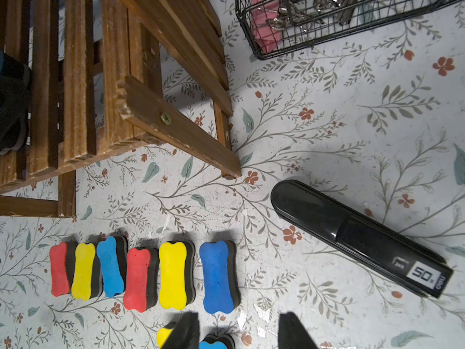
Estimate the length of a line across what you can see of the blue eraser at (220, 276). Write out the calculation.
Physical span ≈ 3.6 cm
Edges: (203, 278), (236, 276)
Apparent span = √((236 - 203)² + (278 - 276)²) = 33 px
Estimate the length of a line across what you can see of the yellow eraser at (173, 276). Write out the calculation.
Physical span ≈ 3.9 cm
Edges: (160, 276), (191, 276)
Apparent span = 191 - 160 = 31 px
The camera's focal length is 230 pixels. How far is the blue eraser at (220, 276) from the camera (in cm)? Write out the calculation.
Depth = focal length · physical span / apparent span = 230 · 3.6 / 33 = 25.1 cm
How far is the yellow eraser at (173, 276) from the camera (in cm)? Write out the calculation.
Depth = focal length · physical span / apparent span = 230 · 3.9 / 31 = 28.9 cm
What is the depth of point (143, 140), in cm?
15.2
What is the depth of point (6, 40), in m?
0.216
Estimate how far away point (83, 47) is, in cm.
17.3
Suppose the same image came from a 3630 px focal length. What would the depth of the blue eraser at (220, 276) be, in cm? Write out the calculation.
Depth = focal length · physical span / apparent span = 3630 · 3.6 / 33 = 396.0 cm
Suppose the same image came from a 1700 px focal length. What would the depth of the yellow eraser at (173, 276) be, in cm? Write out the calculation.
Depth = focal length · physical span / apparent span = 1700 · 3.9 / 31 = 213.9 cm
